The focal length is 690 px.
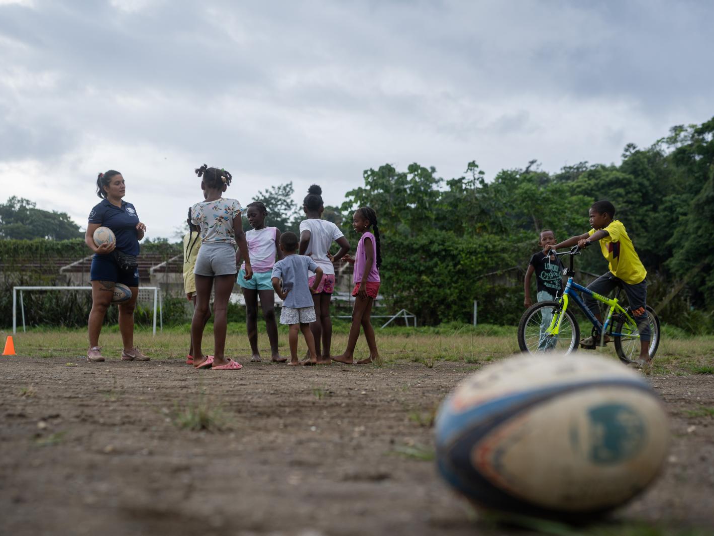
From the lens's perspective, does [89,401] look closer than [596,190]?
Yes

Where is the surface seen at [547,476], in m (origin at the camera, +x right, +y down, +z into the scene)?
(0.63, 0.69, 2.31)

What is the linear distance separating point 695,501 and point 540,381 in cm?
82

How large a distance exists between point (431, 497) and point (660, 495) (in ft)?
3.00

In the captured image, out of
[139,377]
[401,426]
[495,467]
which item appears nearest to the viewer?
[495,467]

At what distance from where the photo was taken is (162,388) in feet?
18.2

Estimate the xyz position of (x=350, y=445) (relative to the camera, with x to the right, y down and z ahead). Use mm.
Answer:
(-31, 908, 3553)

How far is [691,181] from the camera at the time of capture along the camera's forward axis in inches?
1598

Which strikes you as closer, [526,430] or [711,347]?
[526,430]

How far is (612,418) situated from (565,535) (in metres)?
0.42

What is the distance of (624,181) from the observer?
45.0m

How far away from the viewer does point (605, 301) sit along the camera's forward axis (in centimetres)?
841

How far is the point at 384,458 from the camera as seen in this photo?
328cm

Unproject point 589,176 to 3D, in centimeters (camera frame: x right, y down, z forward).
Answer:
(1643, -648, 4894)

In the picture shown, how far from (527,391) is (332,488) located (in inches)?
34.4

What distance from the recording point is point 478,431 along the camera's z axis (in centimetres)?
244

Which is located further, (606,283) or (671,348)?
(671,348)

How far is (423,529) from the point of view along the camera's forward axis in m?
2.31

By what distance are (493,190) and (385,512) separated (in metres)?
19.9

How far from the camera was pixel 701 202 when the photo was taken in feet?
119

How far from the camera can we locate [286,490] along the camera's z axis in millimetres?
2713

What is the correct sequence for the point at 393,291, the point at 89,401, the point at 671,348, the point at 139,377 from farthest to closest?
the point at 393,291 → the point at 671,348 → the point at 139,377 → the point at 89,401

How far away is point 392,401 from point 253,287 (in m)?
3.80
